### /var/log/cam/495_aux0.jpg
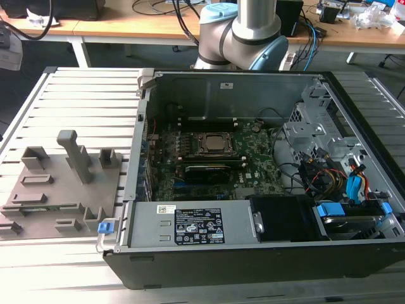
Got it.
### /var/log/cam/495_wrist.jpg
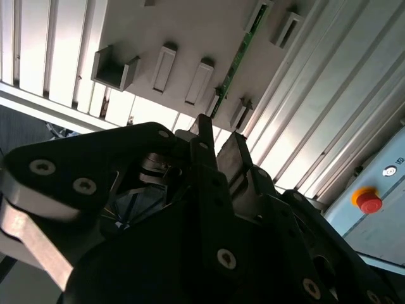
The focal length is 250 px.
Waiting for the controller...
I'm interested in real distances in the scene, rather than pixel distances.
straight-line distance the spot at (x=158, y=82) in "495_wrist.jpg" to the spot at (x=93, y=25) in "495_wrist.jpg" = 9.9 cm
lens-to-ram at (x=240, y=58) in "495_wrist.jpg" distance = 29.1 cm
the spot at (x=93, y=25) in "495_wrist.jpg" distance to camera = 29.3 cm
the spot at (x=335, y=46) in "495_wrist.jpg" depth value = 29.1 cm
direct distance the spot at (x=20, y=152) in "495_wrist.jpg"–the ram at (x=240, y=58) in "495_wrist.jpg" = 26.2 cm
